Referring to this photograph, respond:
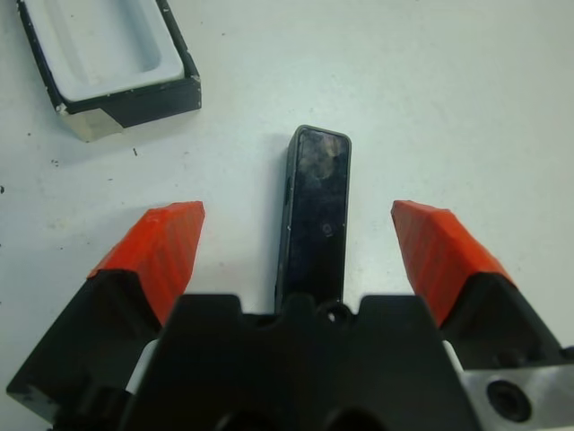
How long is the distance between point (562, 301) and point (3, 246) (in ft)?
0.993

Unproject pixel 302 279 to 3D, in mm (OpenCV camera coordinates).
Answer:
(3, 19, 110)

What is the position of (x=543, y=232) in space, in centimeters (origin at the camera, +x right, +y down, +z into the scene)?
(16.6, 0.0, 17.7)

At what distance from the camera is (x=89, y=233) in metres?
0.102

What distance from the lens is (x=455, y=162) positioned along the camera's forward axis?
16.0 centimetres

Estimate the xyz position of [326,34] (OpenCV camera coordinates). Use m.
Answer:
(0.016, -0.105, 0.141)

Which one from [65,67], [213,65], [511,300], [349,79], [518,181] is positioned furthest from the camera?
[518,181]

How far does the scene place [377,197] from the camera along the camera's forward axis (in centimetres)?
14.2

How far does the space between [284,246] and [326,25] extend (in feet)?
0.399

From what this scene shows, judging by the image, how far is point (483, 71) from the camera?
0.175 metres

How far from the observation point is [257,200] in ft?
0.403

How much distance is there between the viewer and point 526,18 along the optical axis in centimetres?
19.6

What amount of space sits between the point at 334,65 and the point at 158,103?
0.300 ft

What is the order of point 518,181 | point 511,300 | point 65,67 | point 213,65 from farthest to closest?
point 518,181, point 213,65, point 65,67, point 511,300

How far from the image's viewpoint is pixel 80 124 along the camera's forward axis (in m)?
0.093

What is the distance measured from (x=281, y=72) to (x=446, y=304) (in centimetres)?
12.5

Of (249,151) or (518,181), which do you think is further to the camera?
(518,181)

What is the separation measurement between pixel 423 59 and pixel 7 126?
206 millimetres

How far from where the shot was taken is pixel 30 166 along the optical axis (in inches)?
3.86

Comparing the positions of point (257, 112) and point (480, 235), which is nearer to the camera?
point (257, 112)

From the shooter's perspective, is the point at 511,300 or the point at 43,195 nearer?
the point at 511,300

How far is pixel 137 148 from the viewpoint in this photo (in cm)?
10.9

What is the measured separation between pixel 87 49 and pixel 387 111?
143 millimetres
